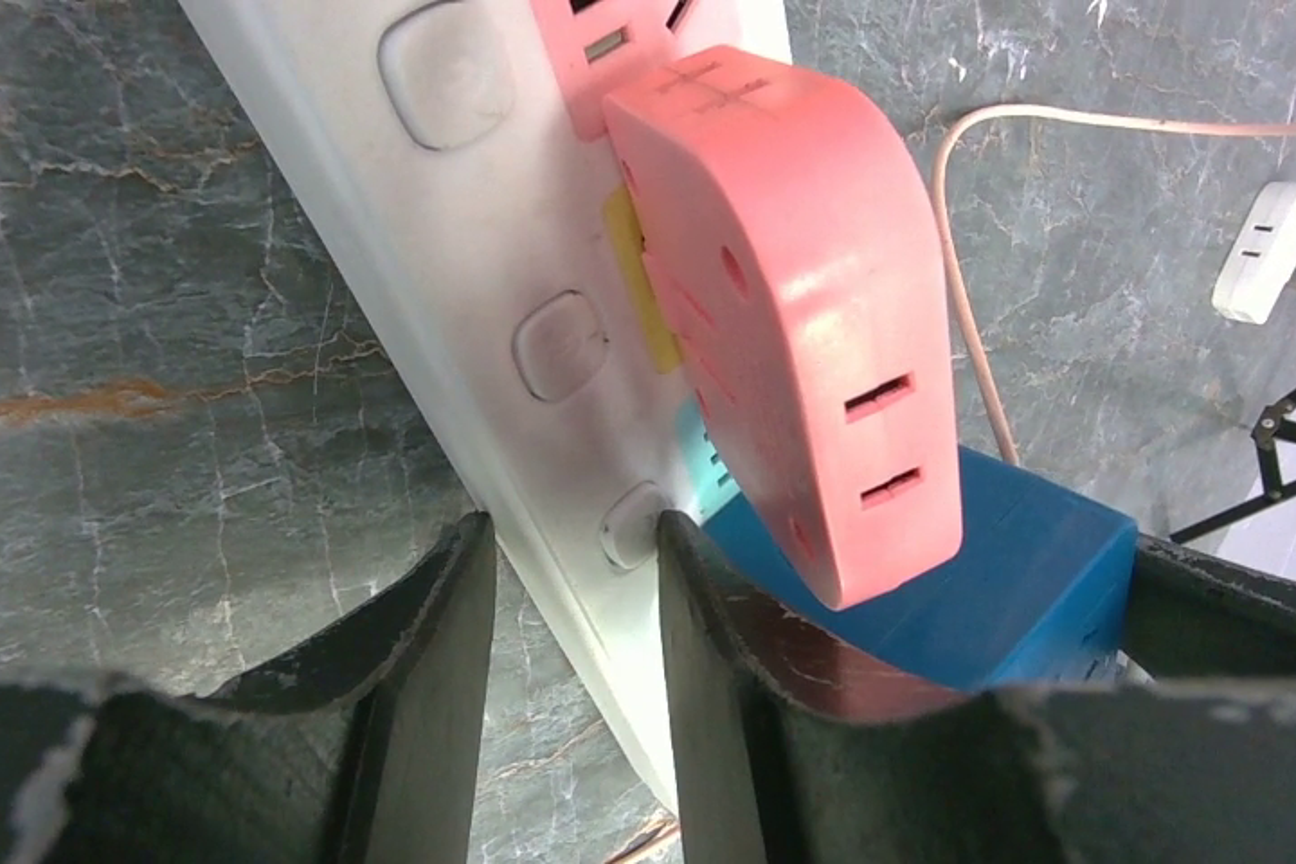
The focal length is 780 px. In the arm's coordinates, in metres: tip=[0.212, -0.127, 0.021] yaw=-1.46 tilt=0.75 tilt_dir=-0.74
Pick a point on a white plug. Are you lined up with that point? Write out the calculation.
White plug: pixel (1257, 274)
Going straight down, the gripper lands at: (572, 531)
Gap right in the image ≈ 0.417 m
Gap up in the image ≈ -0.005 m, ignoring height (the point only appears above the landing spot because of the viewpoint)
Image right, in the arm's axes = (cos(yaw), sin(yaw)) = (cos(-1.46), sin(-1.46)) = (0.111, -0.994)
Image up, in the arm's axes = (-sin(yaw), cos(yaw)) = (0.994, 0.111)
Move = gap right × image right + gap up × image up = 0.417 × (0.111, -0.994) + (-0.005) × (0.994, 0.111) = (0.041, -0.415) m
New position = tip + move = (0.212, -0.127) + (0.041, -0.415) = (0.253, -0.542) m
Length of the move = √(0.041² + (-0.415)²) = 0.417 m
Lined up (within 0.02 m)? 0.417 ≥ 0.02, so no
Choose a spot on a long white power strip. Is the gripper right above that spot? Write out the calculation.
Long white power strip: pixel (398, 94)
Going straight down, the gripper lands at: (572, 531)
Gap right in the image ≈ -0.032 m
Gap up in the image ≈ 0.077 m
Image right, in the arm's axes = (cos(yaw), sin(yaw)) = (cos(-1.46), sin(-1.46)) = (0.111, -0.994)
Image up, in the arm's axes = (-sin(yaw), cos(yaw)) = (0.994, 0.111)
Move = gap right × image right + gap up × image up = -0.032 × (0.111, -0.994) + 0.077 × (0.994, 0.111) = (0.073, 0.040) m
New position = tip + move = (0.212, -0.127) + (0.073, 0.040) = (0.285, -0.087) m
Length of the move = √(0.073² + 0.040²) = 0.083 m
Lined up (within 0.02 m)? 0.083 ≥ 0.02, so no
